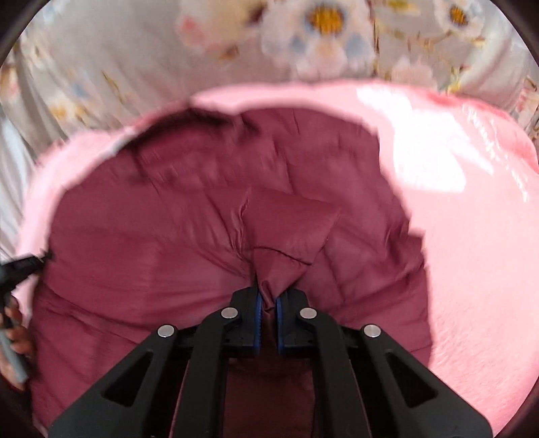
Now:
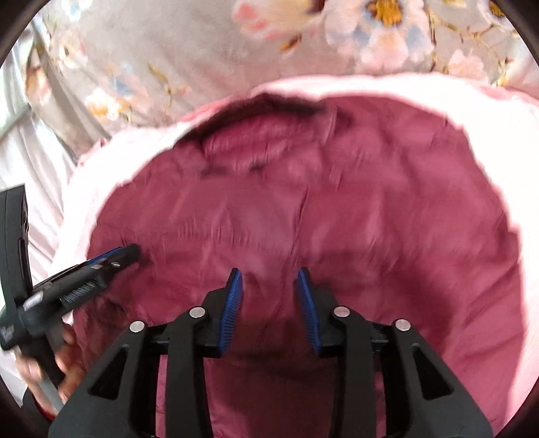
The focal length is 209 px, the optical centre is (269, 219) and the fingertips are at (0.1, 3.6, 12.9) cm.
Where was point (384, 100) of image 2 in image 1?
[297, 110]
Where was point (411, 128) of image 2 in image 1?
[317, 136]
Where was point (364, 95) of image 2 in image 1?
[280, 106]
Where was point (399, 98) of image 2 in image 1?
[317, 107]
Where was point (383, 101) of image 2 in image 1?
[295, 111]
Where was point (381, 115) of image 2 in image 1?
[287, 125]
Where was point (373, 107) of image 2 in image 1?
[281, 117]
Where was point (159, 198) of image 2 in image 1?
[103, 204]
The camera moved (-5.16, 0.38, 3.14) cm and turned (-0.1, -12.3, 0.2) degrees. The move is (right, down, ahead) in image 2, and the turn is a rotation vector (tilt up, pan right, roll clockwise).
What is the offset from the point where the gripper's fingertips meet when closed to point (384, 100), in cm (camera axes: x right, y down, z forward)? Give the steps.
In image 1: (297, 110)
Lens distortion: too large to triangulate
Depth: about 18.4 cm
Right of the camera: about 13.2 cm
Down from the camera: about -13.7 cm
Offset = (right, down, depth) - fingertips = (13.2, -13.7, 18.4) - (0.1, 3.6, 12.9) = (13.1, -17.3, 5.5) cm
Would closing now pinch that exact spot? no
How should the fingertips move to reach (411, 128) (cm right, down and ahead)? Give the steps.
In image 1: (317, 136)
Lens distortion: too large to triangulate
Depth: about 15.3 cm
Right of the camera: about 13.8 cm
Down from the camera: about -8.8 cm
Offset = (right, down, depth) - fingertips = (13.8, -8.8, 15.3) - (0.1, 3.6, 12.9) = (13.7, -12.4, 2.4) cm
Would closing now pinch that exact spot? no
